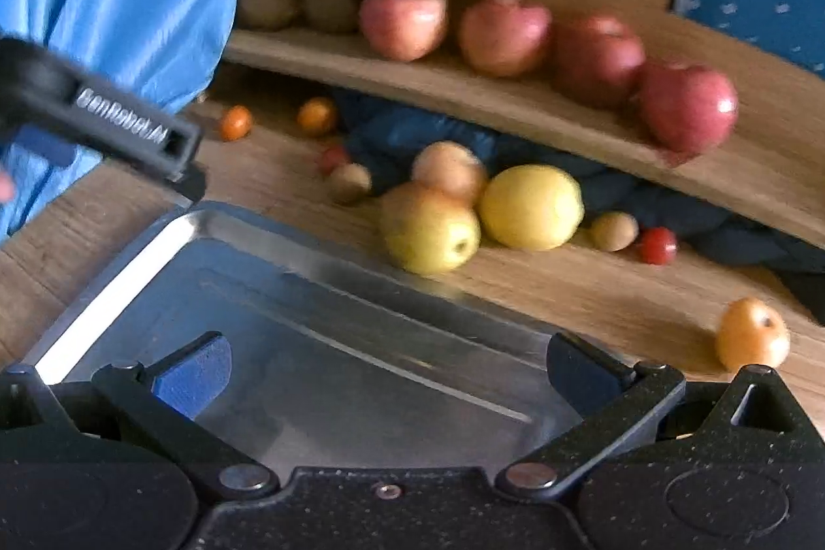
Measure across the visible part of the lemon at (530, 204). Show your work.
Physical span ≈ 5.3 cm
Endpoints: (530, 164), (530, 251)
Span in the image = 251 - 164 = 87 px
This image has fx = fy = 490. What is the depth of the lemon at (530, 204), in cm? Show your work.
Distance = focal length · physical span / span in the image = 490 · 5.3 / 87 = 29.9 cm
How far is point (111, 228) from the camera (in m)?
0.313
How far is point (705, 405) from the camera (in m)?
0.074
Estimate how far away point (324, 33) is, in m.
0.390
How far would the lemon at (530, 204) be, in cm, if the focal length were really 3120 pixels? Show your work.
Distance = focal length · physical span / span in the image = 3120 · 5.3 / 87 = 190.1 cm
